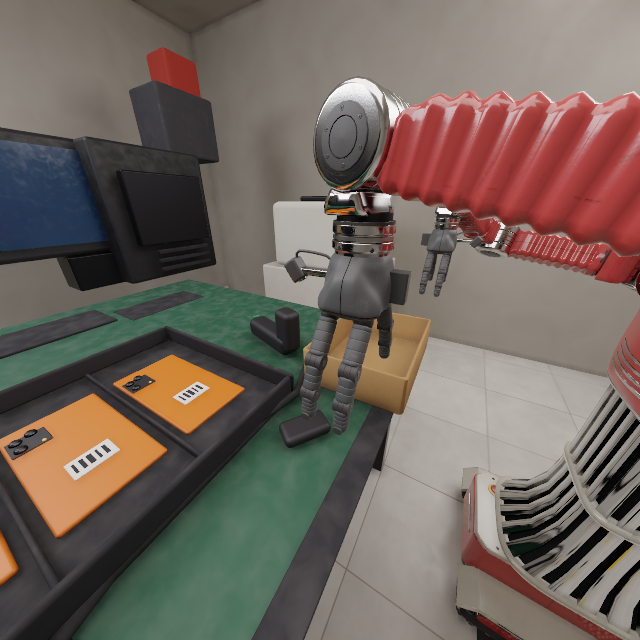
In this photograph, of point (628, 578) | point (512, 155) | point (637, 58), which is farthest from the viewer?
point (637, 58)

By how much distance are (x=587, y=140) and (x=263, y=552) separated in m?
0.501

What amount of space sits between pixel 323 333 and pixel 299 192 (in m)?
2.641

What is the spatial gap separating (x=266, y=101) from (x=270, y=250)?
4.571ft

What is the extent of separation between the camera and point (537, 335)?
6.455ft

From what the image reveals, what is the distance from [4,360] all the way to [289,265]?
1.044m

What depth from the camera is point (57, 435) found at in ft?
1.577

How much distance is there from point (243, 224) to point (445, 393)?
110.59 inches

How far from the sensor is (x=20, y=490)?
397 millimetres

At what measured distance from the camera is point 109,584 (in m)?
0.302

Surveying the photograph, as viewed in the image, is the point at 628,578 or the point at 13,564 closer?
the point at 13,564

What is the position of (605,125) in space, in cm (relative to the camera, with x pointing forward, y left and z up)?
(10.8, -12.5, 8.5)

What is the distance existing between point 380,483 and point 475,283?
1717 millimetres

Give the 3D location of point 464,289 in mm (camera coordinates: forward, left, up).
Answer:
(2104, -1228, 259)

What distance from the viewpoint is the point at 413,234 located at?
2.143 metres

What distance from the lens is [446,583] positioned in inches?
33.26

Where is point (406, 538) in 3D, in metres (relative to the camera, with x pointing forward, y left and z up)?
(0.958, -0.335, -0.846)

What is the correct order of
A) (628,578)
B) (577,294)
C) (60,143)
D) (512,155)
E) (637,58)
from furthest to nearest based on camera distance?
(577,294), (637,58), (60,143), (628,578), (512,155)

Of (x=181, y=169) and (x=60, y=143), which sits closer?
(x=60, y=143)

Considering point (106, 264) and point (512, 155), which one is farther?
point (106, 264)

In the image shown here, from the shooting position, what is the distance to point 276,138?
95.87 inches

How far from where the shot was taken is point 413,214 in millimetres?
2087

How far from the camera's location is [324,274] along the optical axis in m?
0.269
